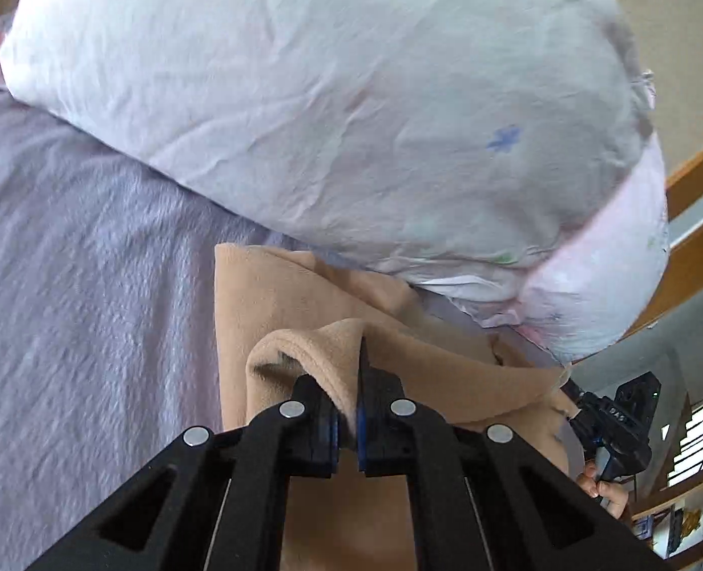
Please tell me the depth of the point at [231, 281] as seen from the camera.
It's roughly 14.3 centimeters from the lens.

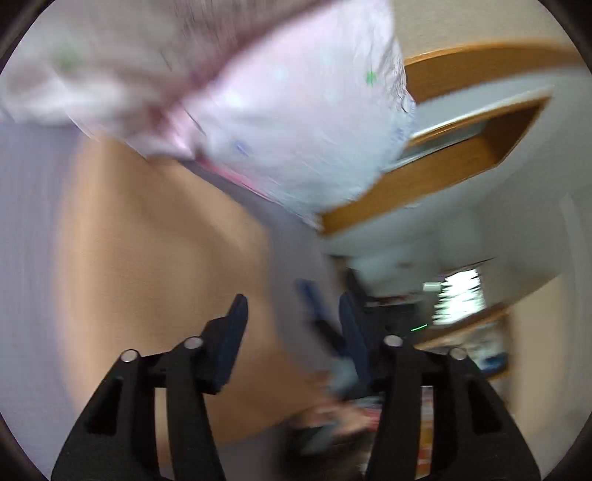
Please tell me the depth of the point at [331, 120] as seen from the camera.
It's roughly 27.7 centimeters from the lens.

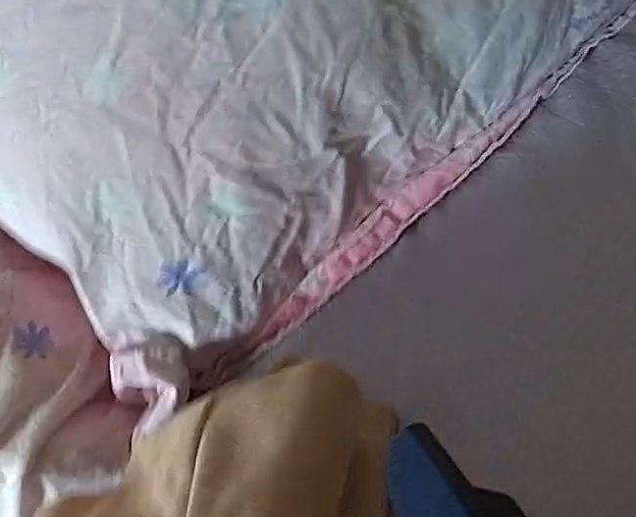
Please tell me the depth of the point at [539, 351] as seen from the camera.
It's roughly 20.4 centimeters from the lens.

